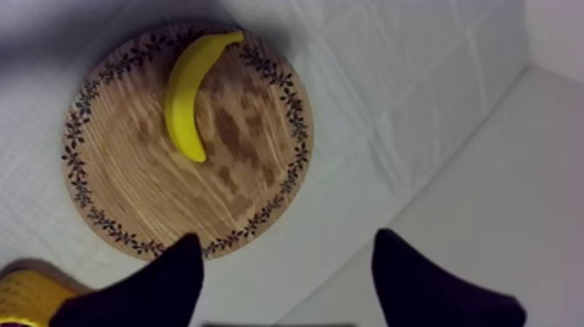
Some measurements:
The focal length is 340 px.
Seen from the camera, the wooden board near (174, 187) lies further off than the spot at (65, 97) by about 10.1 centimeters.
Seen from the camera, the spot at (431, 142) lies further off than the spot at (192, 195) by about 16.3 centimeters.
Seen from the camera, the spot at (317, 136) lies further off than the spot at (275, 97) by about 6.1 centimeters.
In the comparison between the spot at (383, 55) and the spot at (497, 49), the closer to the camera is the spot at (383, 55).
Going straight from the spot at (497, 49) to the wooden board near (174, 187) covers 59.9 centimeters.
Straight-line distance, the spot at (192, 195) to the spot at (431, 142): 40.0 centimeters.
